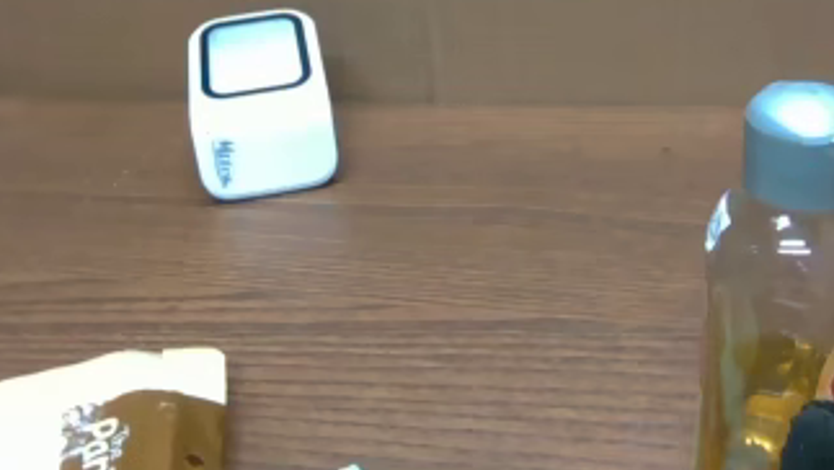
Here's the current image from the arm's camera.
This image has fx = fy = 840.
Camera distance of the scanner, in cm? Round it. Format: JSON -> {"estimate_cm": 53}
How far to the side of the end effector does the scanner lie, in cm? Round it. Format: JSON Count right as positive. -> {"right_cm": -8}
